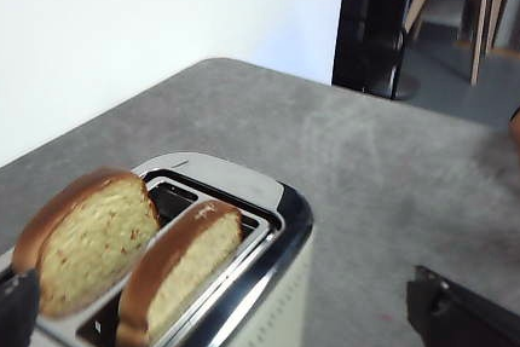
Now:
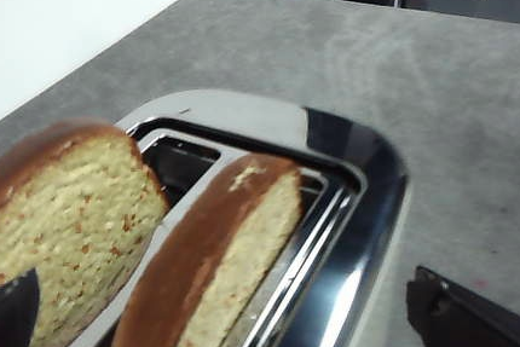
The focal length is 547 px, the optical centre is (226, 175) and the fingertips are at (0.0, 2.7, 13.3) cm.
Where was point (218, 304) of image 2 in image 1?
[181, 279]
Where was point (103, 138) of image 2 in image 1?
[127, 180]
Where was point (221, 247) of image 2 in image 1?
[186, 246]
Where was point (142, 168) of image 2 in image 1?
[147, 201]
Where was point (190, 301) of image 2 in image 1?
[166, 272]
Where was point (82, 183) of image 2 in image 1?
[111, 205]
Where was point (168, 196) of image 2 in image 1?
[161, 222]
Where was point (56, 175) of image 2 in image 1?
[98, 199]
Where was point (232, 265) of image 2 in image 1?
[191, 259]
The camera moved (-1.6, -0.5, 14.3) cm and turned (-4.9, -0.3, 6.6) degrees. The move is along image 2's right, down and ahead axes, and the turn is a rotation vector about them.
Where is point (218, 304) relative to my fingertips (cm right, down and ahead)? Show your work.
Match in image 1: (181, 279)
Lens distortion: small
With the camera's turn undone = (181, 279) rotated by (4.9, 0.3, -6.6) degrees = (194, 235)
Parallax in y = 235 − 304 = -69 px
Pixels from centre = 235 − 175 = 60 px
Depth = (focal length × move down − pixels from centre × move ahead) / parallax = (547 × (-0.5) − 60 × 14.3) / (-69) = (-273.5 − 858) / (-69) = -1131.5 / (-69) = 16.4 cm
Right of the camera = (x − centre x) × depth / focal length = (218 − 226) × 16.4 / 547 = -0.2 cm
Down from the camera = (y − centre y) × depth / focal length = (304 − 175) × 16.4 / 547 = 3.9 cm
Offset = (right, down, depth) − fingertips = (-0.2, 3.9, 16.4) − (0.0, 2.7, 13.3) = (-0.2, 1.2, 3.1) cm
Between the fingers? no
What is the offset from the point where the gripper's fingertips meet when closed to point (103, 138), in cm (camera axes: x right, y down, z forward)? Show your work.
Match in image 1: (127, 180)
Lens distortion: small
With the camera's turn undone = (127, 180) rotated by (4.9, 0.3, -6.6) degrees = (128, 144)
Parallax in x = 128 − 103 = 25 px
Pixels from centre = 128 − 226 = -98 px
Depth = (focal length × move right − pixels from centre × move ahead) / parallax = (547 × (-1.6) − (-98) × 14.3) / 25 = (-875.2 − (-1401.4)) / 25 = 526.2 / 25 = 21.0 cm
Right of the camera = (x − centre x) × depth / focal length = (103 − 226) × 21.0 / 547 = -4.7 cm
Down from the camera = (y − centre y) × depth / focal length = (138 − 175) × 21.0 / 547 = -1.4 cm
Offset = (right, down, depth) − fingertips = (-4.7, -1.4, 21.0) − (0.0, 2.7, 13.3) = (-4.7, -4.1, 7.7) cm
Between the fingers? no
